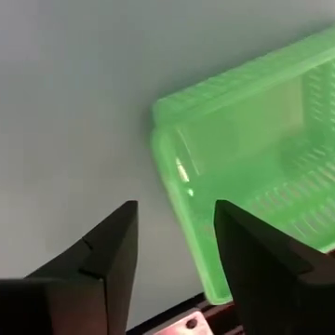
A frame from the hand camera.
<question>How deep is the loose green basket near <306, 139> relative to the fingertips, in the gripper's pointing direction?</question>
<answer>94 mm.</answer>
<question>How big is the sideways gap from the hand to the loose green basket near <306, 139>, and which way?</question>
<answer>Right: 85 mm.</answer>
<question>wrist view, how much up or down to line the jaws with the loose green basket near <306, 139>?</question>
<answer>Up: 3 mm.</answer>
